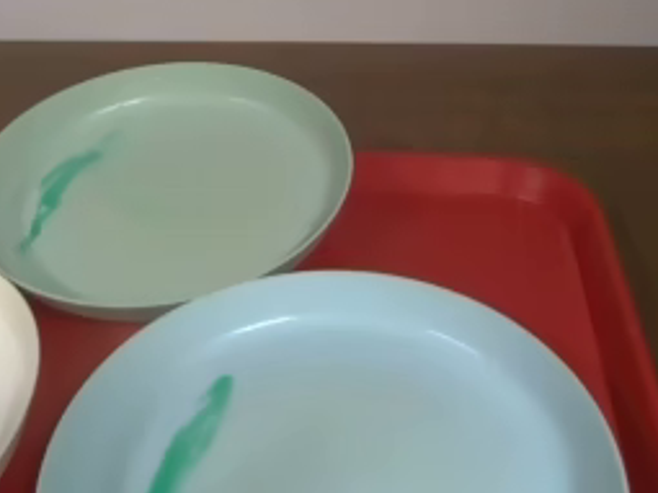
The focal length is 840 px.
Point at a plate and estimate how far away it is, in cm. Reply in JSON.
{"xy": [334, 445], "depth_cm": 29.6}
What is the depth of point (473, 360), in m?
0.320
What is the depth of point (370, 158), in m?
0.444
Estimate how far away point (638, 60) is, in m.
0.590
